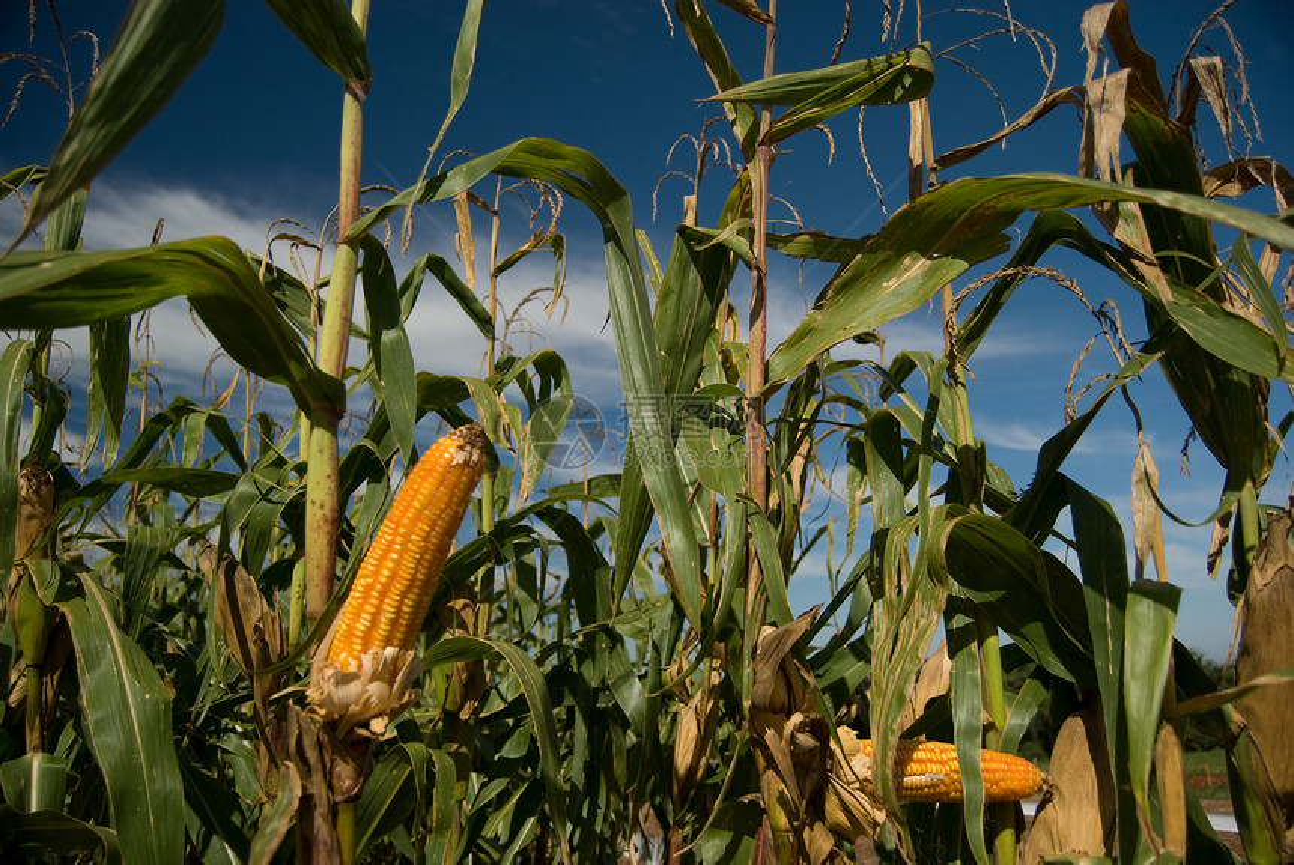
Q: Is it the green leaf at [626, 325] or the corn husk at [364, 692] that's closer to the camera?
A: It looks like the corn husk is nearer.
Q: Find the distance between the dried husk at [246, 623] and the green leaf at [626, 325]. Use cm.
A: roughly 40.1 cm
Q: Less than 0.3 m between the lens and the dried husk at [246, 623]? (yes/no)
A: no
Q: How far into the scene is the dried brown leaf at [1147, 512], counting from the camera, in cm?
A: Roughly 69.1 cm from the viewpoint.
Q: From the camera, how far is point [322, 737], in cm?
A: About 61.7 cm.
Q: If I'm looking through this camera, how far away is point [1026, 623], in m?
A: 0.787 m, roughly.
